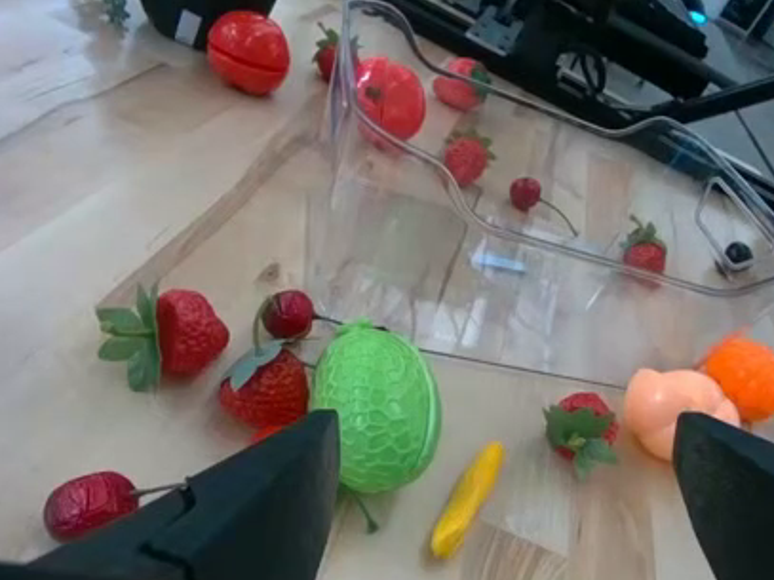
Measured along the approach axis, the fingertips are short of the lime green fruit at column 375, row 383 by 0.092 m.
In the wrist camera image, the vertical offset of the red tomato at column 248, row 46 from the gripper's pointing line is 0.088 m up.
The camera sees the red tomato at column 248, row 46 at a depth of 0.352 m.
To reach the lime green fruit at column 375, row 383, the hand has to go left.
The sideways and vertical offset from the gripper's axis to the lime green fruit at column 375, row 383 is 0.037 m left and 0.032 m down.
